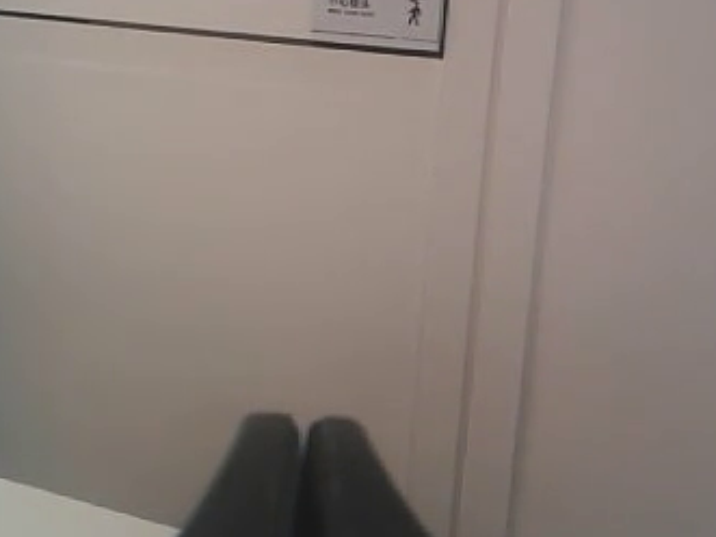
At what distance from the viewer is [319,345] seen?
1.30 m

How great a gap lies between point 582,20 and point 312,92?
1.054ft

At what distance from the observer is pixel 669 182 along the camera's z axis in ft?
3.48

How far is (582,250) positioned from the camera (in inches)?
43.94

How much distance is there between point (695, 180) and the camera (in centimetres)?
105.1

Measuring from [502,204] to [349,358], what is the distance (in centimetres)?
28.0

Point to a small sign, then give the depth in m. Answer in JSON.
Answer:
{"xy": [379, 9], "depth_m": 1.169}

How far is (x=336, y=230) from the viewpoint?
1251 millimetres

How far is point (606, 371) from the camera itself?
113.7 centimetres

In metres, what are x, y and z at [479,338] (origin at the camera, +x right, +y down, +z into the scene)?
(0.133, 0.077, 1.196)

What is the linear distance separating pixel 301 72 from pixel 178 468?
585 mm

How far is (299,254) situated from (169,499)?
1.438 feet

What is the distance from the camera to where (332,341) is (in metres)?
1.29

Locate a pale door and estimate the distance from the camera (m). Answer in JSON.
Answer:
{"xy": [169, 224], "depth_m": 1.360}

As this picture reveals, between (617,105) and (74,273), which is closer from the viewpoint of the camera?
(617,105)

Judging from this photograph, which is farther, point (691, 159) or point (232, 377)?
point (232, 377)

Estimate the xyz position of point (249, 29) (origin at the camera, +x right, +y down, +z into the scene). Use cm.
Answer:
(-12.8, -28.3, 123.9)

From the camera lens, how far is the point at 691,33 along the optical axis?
3.348ft
